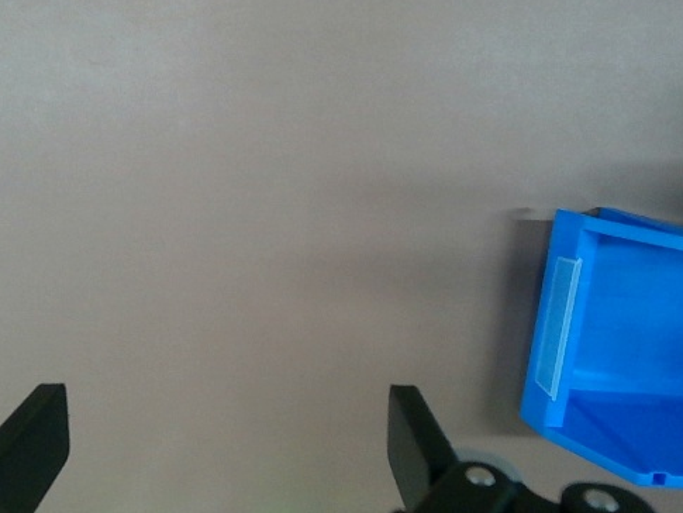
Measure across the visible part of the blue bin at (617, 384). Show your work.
Actual span ≈ 26.3 cm
Opposite edges: (615, 210), (615, 471)
Apparent span = 471 − 210 = 261 px
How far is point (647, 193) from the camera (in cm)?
60.3
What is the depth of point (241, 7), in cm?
57.4
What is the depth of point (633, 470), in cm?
52.0
